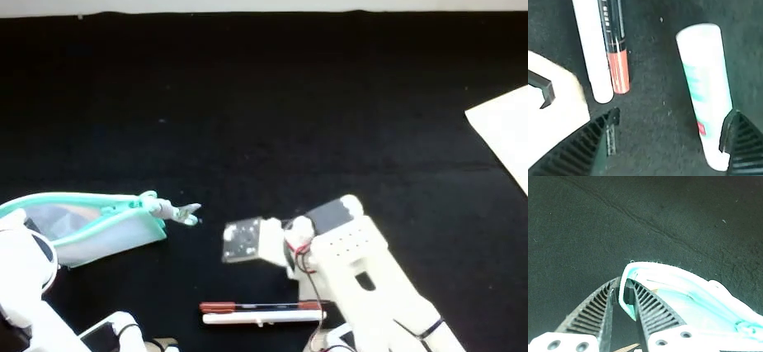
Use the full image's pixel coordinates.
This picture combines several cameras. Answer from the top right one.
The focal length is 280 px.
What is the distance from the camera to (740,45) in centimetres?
14.8

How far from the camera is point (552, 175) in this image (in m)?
0.092

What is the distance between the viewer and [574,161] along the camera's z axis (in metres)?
0.100

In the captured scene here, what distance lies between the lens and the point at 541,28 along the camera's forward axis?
0.169 m

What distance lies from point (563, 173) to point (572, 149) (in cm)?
1.2

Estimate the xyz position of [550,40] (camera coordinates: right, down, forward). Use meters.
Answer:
(-0.058, -0.029, 0.173)

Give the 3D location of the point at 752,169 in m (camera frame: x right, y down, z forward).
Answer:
(0.034, 0.026, 0.093)

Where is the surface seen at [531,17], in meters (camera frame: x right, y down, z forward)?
(-0.068, -0.042, 0.166)

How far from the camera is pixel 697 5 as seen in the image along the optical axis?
142mm

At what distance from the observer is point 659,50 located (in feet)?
0.522

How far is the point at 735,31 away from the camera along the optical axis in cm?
14.4

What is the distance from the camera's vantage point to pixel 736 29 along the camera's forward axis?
144mm

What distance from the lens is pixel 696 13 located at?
0.142 metres
